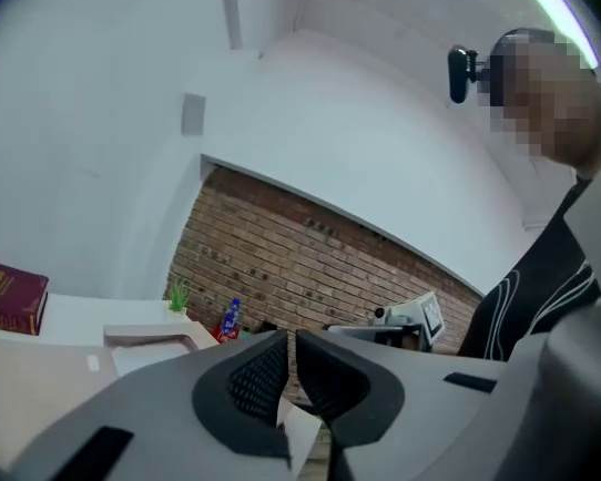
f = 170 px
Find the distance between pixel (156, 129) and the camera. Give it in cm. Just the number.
54.2

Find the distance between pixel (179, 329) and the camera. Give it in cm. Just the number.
29.5

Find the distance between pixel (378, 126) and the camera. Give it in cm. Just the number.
96.1

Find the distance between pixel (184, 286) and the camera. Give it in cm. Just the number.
85.6

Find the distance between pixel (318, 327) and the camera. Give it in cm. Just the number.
96.0

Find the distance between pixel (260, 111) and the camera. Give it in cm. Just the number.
85.2

